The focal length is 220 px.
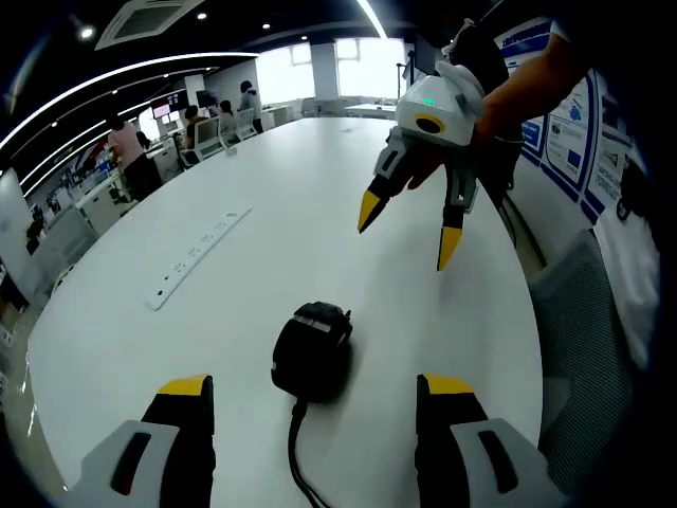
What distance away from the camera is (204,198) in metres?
0.566

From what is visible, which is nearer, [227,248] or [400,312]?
[400,312]

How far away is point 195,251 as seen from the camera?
38.7cm

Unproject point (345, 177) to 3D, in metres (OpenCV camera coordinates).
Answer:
(0.057, -0.246, 0.567)

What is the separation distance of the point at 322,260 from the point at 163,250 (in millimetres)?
359

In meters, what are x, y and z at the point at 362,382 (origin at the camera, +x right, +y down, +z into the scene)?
(0.040, 0.118, 0.209)

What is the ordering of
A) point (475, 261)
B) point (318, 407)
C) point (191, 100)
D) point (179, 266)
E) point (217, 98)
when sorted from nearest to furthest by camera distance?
point (318, 407) → point (475, 261) → point (179, 266) → point (191, 100) → point (217, 98)

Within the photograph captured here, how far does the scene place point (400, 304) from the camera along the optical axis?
27.4 centimetres

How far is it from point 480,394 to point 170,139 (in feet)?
14.457

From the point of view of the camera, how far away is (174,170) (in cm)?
277.1

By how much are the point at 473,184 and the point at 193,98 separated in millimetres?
4789

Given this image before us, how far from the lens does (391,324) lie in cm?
25.5

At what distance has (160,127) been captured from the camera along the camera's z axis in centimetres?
256.9

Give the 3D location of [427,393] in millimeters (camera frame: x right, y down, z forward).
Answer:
(46, 55, 81)

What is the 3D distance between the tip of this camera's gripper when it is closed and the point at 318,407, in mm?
112

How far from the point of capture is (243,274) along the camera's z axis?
33.2 centimetres

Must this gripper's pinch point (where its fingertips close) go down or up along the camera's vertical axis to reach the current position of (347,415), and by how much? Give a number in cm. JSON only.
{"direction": "down", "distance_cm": 8.5}

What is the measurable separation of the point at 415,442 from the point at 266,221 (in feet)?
1.428

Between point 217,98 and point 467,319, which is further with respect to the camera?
point 217,98

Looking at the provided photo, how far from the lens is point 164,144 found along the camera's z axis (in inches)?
104.90

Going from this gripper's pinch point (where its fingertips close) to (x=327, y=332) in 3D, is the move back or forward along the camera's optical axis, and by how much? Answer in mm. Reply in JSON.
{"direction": "forward", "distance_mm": 49}

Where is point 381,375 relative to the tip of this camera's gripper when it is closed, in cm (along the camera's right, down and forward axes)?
(5.7, 5.4, 9.7)

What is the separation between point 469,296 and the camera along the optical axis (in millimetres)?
269

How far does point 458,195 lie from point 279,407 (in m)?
0.284

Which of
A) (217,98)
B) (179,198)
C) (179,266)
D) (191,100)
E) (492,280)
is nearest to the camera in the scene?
(492,280)

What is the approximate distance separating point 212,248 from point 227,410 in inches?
11.66

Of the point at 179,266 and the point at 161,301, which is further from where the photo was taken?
the point at 179,266
